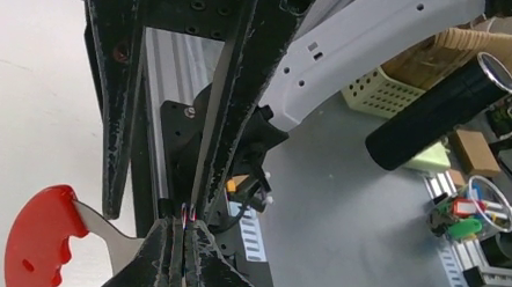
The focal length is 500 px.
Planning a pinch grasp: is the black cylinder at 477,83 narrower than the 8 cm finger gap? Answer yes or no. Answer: yes
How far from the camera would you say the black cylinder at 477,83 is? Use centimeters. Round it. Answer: 67
